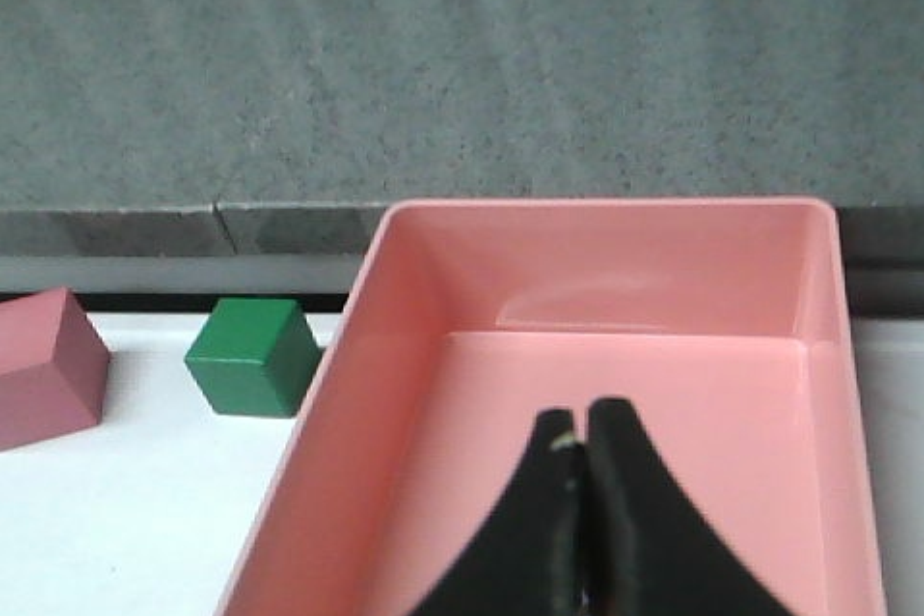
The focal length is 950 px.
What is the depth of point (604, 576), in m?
0.09
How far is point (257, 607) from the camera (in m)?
0.37
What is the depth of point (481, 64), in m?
0.64
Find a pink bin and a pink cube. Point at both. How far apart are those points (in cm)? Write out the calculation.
Pink bin: at (492, 311), depth ≈ 56.3 cm
Pink cube: at (37, 356), depth ≈ 52.1 cm
Difference in the image plane ≈ 24.4 cm
Depth difference = 56.3 - 52.1 = 4.2 cm
Distance = √(difference in the image plane² + depth difference²) = √(24.4² + 4.2²) = 24.8 cm
